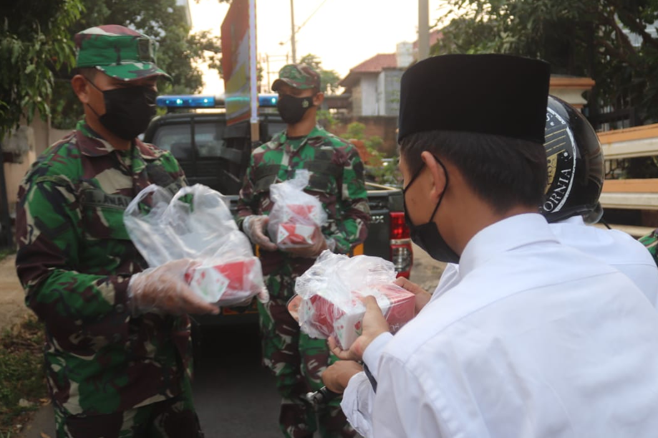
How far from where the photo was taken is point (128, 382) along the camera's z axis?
2148 millimetres

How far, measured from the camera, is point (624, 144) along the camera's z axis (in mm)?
7238

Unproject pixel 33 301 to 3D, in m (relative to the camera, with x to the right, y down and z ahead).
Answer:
(-0.93, 0.26, 1.93)

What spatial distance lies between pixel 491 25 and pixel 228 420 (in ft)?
28.2

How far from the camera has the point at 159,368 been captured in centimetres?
224

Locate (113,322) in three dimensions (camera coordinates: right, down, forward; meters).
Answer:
(-0.69, 0.33, 1.98)

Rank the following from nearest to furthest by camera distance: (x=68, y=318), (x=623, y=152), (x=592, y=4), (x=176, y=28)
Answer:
1. (x=68, y=318)
2. (x=623, y=152)
3. (x=592, y=4)
4. (x=176, y=28)

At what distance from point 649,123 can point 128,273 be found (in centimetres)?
833

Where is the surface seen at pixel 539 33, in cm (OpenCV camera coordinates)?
(312, -275, 928)

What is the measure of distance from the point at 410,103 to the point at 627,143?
6.79 m

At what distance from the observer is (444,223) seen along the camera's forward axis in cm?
119

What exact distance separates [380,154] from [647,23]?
802 cm

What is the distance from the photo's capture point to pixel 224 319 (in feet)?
14.7

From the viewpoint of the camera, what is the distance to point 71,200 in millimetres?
2031

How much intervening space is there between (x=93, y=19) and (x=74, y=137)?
10690mm

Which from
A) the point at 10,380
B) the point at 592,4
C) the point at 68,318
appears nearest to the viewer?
the point at 68,318

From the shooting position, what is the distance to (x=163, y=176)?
2416 millimetres

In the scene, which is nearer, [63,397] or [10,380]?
[63,397]

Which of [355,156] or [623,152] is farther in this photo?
[623,152]

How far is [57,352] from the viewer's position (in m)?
2.12

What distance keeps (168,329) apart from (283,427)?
4.27 ft

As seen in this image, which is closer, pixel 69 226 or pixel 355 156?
pixel 69 226

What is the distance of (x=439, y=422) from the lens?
35.8 inches
